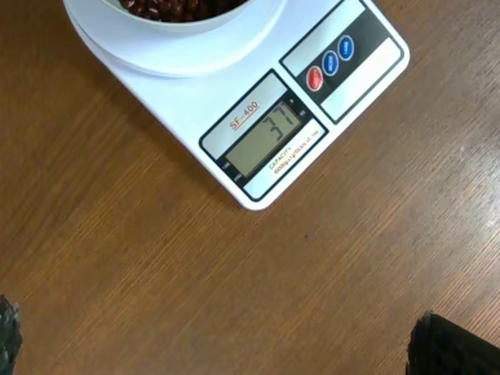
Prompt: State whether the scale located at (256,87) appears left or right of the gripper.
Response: It's right for the scale located at (256,87).

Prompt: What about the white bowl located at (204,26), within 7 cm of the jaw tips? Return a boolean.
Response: false

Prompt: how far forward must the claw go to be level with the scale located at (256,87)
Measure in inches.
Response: The scale located at (256,87) is 7.8 in ahead.

